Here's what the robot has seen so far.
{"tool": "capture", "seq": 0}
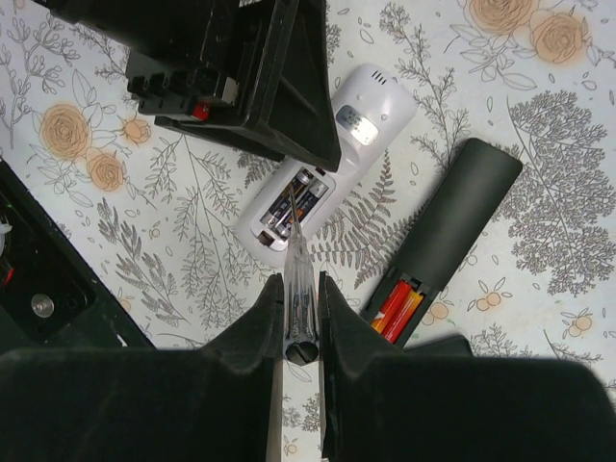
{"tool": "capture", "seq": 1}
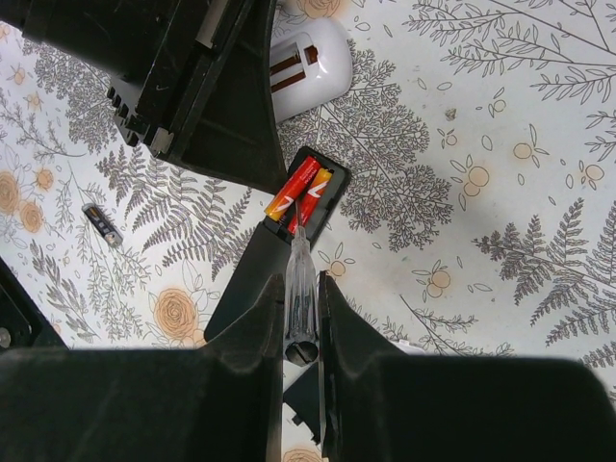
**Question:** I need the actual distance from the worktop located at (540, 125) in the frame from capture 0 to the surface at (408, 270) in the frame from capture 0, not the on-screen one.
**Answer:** 12.1 centimeters

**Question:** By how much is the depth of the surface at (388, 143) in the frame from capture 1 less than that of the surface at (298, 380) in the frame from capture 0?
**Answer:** 6.9 centimeters

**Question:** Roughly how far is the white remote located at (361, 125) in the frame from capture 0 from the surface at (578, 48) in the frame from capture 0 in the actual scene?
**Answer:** 13.5 centimeters

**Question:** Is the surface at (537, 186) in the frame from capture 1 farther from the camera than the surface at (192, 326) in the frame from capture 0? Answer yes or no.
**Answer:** No

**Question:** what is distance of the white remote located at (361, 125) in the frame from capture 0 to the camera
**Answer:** 22.5 centimeters

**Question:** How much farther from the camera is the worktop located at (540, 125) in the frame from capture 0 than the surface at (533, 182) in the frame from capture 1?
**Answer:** 3.8 centimeters

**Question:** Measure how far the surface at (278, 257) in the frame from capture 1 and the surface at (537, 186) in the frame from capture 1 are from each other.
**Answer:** 14.8 centimeters

